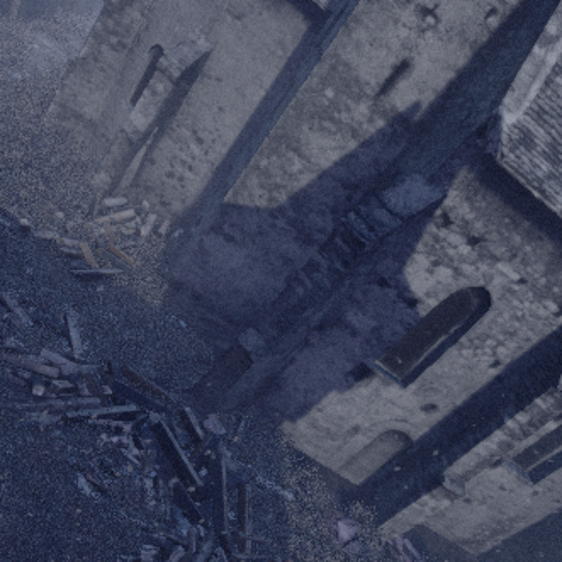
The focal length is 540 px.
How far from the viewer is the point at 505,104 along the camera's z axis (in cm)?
977

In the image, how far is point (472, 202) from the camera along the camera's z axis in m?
10.5

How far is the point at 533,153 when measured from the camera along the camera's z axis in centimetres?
994

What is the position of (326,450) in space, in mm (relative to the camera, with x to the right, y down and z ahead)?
(1087, 4144, 12871)

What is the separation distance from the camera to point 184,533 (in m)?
8.44

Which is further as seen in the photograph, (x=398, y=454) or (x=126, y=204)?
(x=126, y=204)

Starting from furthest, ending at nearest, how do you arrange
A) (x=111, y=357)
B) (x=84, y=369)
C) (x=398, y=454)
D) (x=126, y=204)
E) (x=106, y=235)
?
(x=126, y=204)
(x=106, y=235)
(x=398, y=454)
(x=111, y=357)
(x=84, y=369)

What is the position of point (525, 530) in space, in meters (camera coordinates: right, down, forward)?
(6.28, 6.53, 14.09)

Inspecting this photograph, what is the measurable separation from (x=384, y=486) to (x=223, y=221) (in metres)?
7.29

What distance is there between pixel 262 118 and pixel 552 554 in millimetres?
13069

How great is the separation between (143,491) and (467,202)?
7.50m

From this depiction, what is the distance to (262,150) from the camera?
40.6 ft

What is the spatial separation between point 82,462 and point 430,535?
986 centimetres

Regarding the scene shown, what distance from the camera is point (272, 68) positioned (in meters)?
15.8

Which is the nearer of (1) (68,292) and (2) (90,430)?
(2) (90,430)

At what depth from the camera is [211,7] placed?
1545 cm

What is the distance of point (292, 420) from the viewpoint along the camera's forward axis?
12462mm

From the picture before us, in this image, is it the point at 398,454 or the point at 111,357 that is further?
the point at 398,454

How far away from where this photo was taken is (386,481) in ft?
41.9

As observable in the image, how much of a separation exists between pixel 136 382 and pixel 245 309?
4.30 meters

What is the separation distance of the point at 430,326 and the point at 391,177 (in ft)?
10.3

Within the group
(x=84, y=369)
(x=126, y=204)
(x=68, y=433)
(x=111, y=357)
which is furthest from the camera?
(x=126, y=204)

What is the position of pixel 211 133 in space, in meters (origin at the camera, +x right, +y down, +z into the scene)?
(-2.09, -4.01, 16.34)
